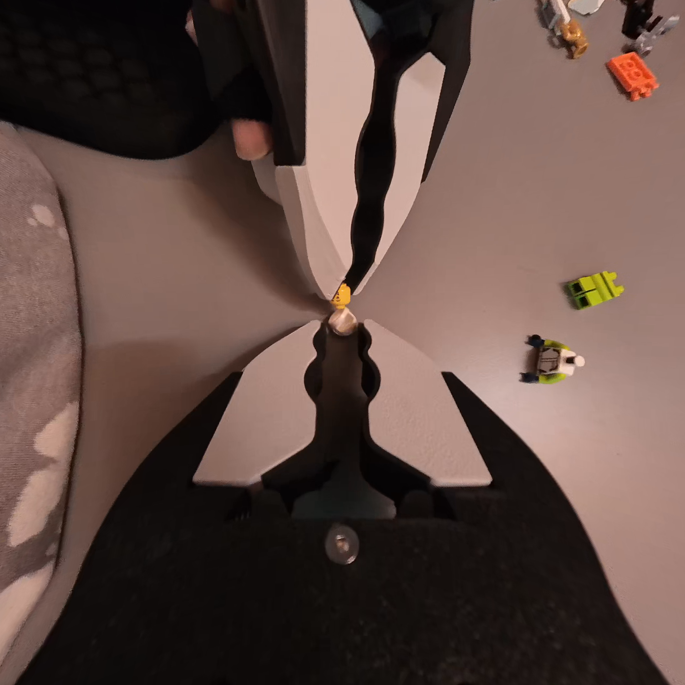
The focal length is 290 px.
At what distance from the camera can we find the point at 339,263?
115mm

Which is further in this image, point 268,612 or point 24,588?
point 24,588

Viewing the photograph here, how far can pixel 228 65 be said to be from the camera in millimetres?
84

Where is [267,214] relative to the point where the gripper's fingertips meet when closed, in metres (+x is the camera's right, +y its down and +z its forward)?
(-0.042, -0.064, 0.018)

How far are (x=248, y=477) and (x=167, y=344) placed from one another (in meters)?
0.115

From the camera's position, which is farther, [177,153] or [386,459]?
[177,153]

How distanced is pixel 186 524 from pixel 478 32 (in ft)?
0.952

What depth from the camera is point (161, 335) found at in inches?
5.93

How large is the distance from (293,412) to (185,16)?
0.230 metres

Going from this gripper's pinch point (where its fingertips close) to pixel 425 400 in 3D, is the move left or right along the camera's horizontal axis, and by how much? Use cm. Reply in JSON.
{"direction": "right", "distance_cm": 2.4}

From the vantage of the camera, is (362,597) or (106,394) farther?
(106,394)

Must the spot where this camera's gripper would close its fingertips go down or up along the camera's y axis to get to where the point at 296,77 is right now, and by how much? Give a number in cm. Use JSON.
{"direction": "up", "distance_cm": 6.2}

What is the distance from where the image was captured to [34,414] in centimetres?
12.5

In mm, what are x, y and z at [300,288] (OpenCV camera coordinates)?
(-23, -29, 155)

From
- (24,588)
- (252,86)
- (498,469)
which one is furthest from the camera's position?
(24,588)

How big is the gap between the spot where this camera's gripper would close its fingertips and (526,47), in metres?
0.215

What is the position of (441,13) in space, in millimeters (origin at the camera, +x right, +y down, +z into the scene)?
(34, -112, 98)

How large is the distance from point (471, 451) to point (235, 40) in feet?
0.417

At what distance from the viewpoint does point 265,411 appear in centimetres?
8.0

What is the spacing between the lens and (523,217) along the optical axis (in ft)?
0.533

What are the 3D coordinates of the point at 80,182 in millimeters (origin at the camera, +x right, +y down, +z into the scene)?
(-149, -91, 164)

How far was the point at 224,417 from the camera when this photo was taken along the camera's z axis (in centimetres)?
7.8

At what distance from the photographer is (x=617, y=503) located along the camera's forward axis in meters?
0.138

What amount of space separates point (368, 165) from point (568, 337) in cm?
13.3

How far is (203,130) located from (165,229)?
0.061 m

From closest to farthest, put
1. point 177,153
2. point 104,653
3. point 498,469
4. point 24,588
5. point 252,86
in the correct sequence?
point 104,653
point 498,469
point 252,86
point 24,588
point 177,153

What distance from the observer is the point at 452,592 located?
4.4 centimetres
